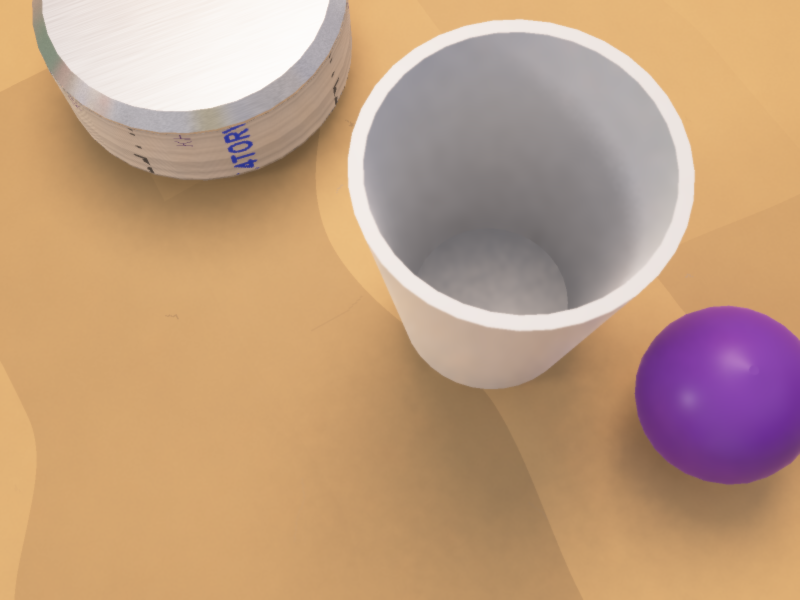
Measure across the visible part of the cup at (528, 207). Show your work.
True size: about 6.8 cm
Edges: (403, 57), (615, 312)
Size in pixels = sqrt((615 - 403)^2 + (312 - 57)^2) = 332 px
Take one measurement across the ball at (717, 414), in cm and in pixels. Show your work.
True size: about 4.1 cm
Edges: (717, 306), (717, 482)
Size in pixels = 482 - 306 = 176 px
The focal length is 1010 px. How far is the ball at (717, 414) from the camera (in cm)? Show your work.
Distance from the camera = focal length * true size / size in pixels = 1010 * 4.1 / 176 = 23.5 cm
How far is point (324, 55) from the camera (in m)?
0.266
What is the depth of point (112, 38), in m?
0.264
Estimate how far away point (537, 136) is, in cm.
23.9
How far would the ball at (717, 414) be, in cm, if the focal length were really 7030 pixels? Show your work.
Distance from the camera = focal length * true size / size in pixels = 7030 * 4.1 / 176 = 163.8 cm
